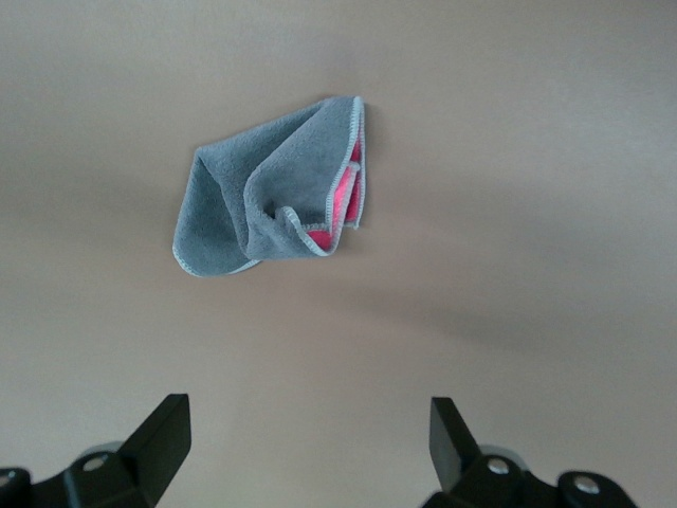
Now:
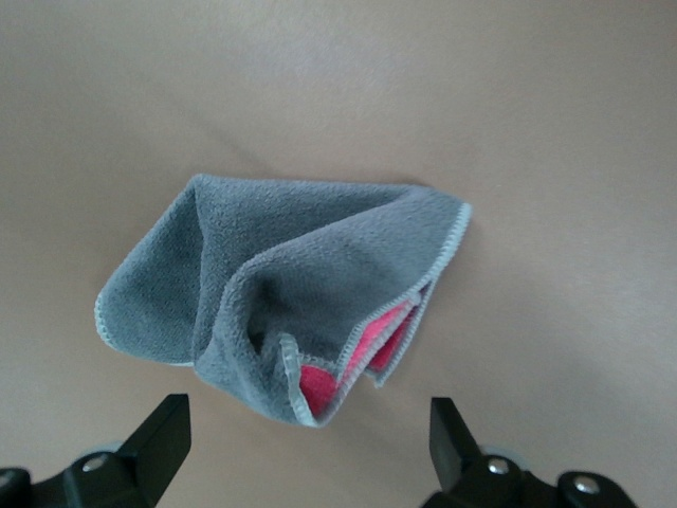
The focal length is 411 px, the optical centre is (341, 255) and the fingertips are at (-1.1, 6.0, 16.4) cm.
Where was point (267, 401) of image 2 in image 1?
[289, 240]
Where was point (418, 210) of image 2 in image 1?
[329, 112]
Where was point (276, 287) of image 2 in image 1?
[270, 186]
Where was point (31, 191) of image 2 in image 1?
[102, 205]
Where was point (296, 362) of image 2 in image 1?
[298, 222]
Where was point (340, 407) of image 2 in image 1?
[337, 246]
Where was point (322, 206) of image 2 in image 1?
[278, 135]
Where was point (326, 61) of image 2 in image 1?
[242, 45]
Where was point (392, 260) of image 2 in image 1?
[325, 145]
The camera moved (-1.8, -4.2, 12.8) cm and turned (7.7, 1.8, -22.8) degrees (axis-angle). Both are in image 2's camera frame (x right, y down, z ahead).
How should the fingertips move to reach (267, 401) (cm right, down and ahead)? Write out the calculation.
Match in image 1: (289, 240)
Lens distortion: small
Corrected for the turn = (289, 240) rotated by (-7.7, -1.8, 22.8) degrees = (275, 272)
Disparity in y = 272 - 401 = -129 px
Pixels from centre = 272 - 255 = 17 px
Depth = (focal length × move down - pixels from centre × move ahead) / disparity = (411 × (-4.2) - 17 × 12.8) / (-129) = (-1726.2 - 217.6) / (-129) = -1943.8 / (-129) = 15.1 cm
Right of the camera = (x - centre x) × depth / focal length = (267 - 341) × 15.1 / 411 = -2.7 cm
Down from the camera = (y - centre y) × depth / focal length = (401 - 255) × 15.1 / 411 = 5.4 cm
Offset = (right, down, depth) - fingertips = (-2.7, 5.4, 15.1) - (-1.1, 6.0, 16.4) = (-1.6, -0.6, -1.3) cm
If I closed now, would that point be between the fingertips? yes
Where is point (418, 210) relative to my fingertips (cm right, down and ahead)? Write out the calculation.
Match in image 1: (329, 112)
Lens distortion: small
Corrected for the turn = (329, 112) rotated by (-7.7, -1.8, 22.8) degrees = (361, 174)
Disparity in x = 361 - 418 = -57 px
Pixels from centre = 361 - 341 = 20 px
Depth = (focal length × move right - pixels from centre × move ahead) / disparity = (411 × (-1.8) - 20 × 12.8) / (-57) = (-739.8 - 256) / (-57) = -995.8 / (-57) = 17.5 cm
Right of the camera = (x - centre x) × depth / focal length = (418 - 341) × 17.5 / 411 = 3.3 cm
Down from the camera = (y - centre y) × depth / focal length = (210 - 255) × 17.5 / 411 = -1.9 cm
Offset = (right, down, depth) - fingertips = (3.3, -1.9, 17.5) - (-1.1, 6.0, 16.4) = (4.4, -7.9, 1.1) cm
If I closed now, would that point be between the fingertips? no
